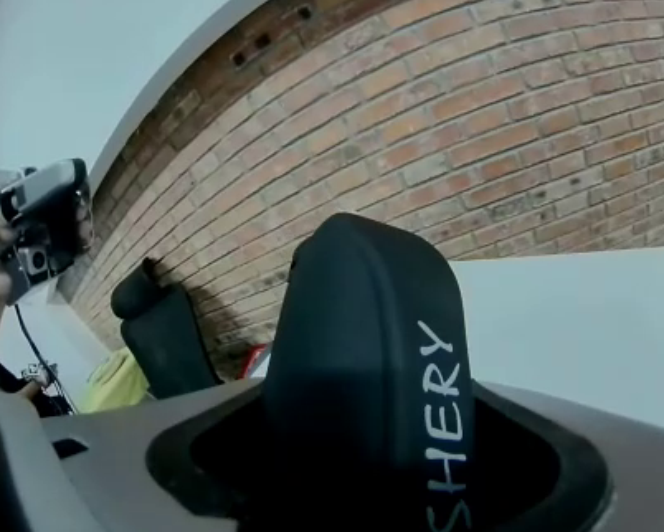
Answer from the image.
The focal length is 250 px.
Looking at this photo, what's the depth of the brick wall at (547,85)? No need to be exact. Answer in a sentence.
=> From the lens, the brick wall at (547,85) is about 37 centimeters away.
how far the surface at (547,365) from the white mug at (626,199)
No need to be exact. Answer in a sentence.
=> I can't tell, because I don't see any white mug.
